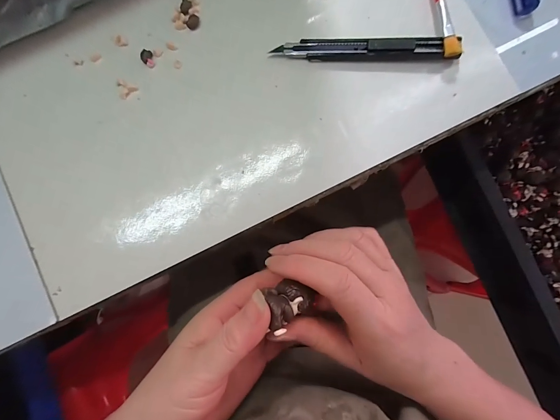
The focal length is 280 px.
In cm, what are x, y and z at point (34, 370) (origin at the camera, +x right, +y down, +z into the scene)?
(-40.7, 26.6, 45.8)

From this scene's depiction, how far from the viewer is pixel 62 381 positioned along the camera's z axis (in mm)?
496

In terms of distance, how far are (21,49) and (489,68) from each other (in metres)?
0.378

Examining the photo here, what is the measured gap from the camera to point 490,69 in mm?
216

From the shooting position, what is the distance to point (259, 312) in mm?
146

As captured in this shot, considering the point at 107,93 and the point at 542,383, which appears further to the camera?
the point at 542,383

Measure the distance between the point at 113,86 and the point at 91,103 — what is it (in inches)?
0.88

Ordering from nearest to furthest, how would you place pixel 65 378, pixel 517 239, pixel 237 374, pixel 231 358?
pixel 231 358, pixel 237 374, pixel 517 239, pixel 65 378

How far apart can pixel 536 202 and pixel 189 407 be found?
22.87 inches

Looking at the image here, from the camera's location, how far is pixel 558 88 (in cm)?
47.2

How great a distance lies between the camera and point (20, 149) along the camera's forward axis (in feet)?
0.745

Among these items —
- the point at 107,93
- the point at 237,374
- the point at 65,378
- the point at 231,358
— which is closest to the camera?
the point at 231,358

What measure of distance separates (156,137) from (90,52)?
9.6 cm

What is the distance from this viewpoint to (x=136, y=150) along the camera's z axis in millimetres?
223

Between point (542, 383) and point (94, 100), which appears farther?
point (542, 383)

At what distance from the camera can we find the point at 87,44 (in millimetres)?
233

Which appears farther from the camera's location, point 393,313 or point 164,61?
point 164,61

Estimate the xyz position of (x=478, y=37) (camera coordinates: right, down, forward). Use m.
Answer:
(0.156, -0.136, 0.217)

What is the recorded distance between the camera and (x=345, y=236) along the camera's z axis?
17.9 centimetres

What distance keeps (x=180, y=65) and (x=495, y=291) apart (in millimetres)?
568

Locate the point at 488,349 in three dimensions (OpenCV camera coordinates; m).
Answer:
(0.518, 0.346, 0.686)

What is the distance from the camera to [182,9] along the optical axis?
22.6cm
